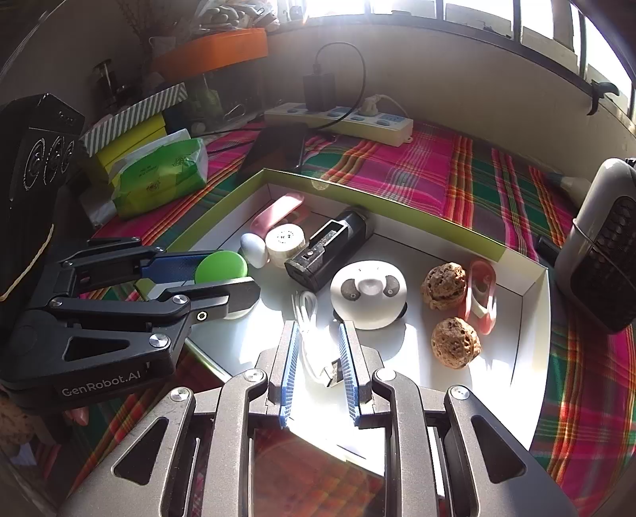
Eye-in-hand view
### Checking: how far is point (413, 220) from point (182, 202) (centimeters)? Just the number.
24.7

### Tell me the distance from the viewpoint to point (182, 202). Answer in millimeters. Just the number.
250

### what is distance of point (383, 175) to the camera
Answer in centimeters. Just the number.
23.9

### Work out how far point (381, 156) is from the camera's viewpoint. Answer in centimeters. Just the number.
27.0

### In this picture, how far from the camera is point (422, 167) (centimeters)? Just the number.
25.5

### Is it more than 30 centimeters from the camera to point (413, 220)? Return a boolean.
False

